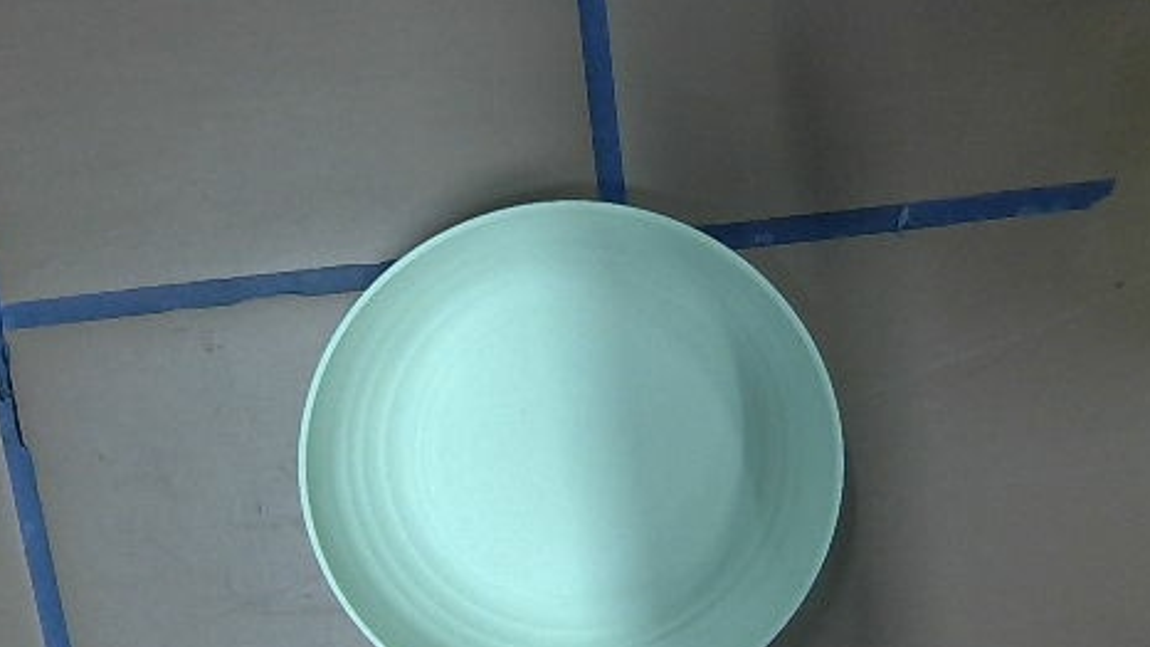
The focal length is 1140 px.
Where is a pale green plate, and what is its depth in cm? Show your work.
Pixel: (568, 445)
Opposite edges: (299, 463), (842, 463)
Size in the image = 842 − 299 = 543 px
True size ≈ 20.0 cm
Depth = focal length × true size ÷ size in the image = 1140 × 20.0 ÷ 543 = 42.0 cm
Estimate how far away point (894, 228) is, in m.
0.432
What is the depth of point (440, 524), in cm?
44.7
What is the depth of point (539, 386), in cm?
43.8
